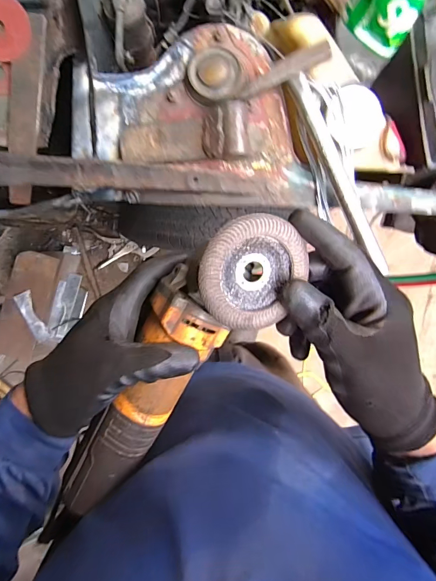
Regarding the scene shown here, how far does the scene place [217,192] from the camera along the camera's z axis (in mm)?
436

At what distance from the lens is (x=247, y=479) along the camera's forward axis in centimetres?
30.2

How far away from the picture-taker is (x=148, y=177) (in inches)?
16.40

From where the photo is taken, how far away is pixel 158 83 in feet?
1.436

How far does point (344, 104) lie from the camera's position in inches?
16.76

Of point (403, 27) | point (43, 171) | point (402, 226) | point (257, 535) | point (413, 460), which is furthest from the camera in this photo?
point (402, 226)

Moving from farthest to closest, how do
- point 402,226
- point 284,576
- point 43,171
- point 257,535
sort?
point 402,226 → point 43,171 → point 257,535 → point 284,576

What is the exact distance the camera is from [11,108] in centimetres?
46.5

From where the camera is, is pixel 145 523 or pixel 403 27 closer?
pixel 145 523

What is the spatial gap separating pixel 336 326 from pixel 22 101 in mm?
497

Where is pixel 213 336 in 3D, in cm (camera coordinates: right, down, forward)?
(-0.4, 3.6, 30.9)

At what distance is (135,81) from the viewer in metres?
0.441

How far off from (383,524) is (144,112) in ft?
1.577

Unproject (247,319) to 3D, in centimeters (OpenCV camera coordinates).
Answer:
(2.1, 1.9, 26.6)

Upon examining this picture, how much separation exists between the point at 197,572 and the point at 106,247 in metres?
1.249

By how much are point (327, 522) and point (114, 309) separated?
0.222 metres

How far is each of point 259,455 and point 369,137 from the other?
15.31 inches

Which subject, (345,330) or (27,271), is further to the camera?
(27,271)

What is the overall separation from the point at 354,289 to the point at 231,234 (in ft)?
0.316

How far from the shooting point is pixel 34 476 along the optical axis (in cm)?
30.5

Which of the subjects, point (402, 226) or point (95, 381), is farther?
point (402, 226)

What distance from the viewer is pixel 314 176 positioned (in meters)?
0.442

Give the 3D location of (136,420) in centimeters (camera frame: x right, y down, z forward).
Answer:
(-6.7, 10.4, 31.1)
